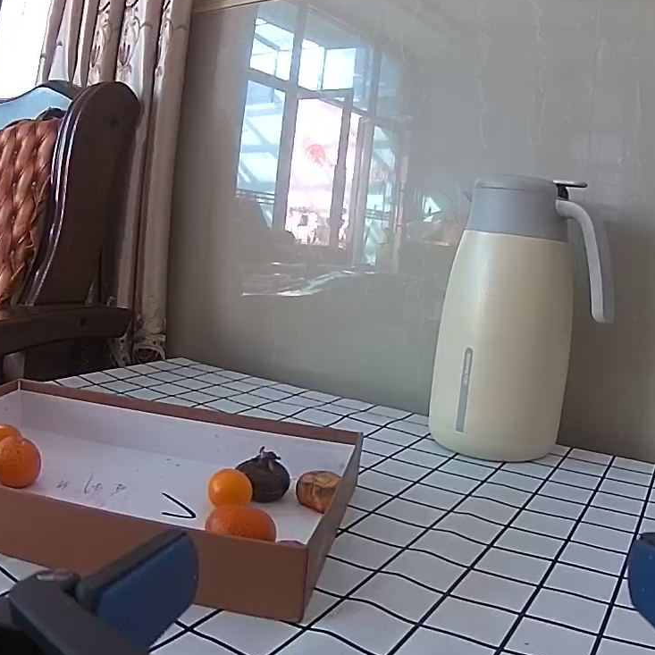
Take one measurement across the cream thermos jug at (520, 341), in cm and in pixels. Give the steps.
True size ≈ 27.8 cm
Edge pixels: (495, 460), (555, 181)
Apparent size = √((555 − 495)² + (460 − 181)²) = 285 px
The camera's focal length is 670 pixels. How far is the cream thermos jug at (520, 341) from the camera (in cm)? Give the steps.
Distance = focal length × true size / apparent size = 670 × 27.8 / 285 = 65.4 cm
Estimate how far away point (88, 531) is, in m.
0.34
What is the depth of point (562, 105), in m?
0.72
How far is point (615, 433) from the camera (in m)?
0.74
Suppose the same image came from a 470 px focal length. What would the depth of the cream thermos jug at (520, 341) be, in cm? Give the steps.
Distance = focal length × true size / apparent size = 470 × 27.8 / 285 = 45.8 cm
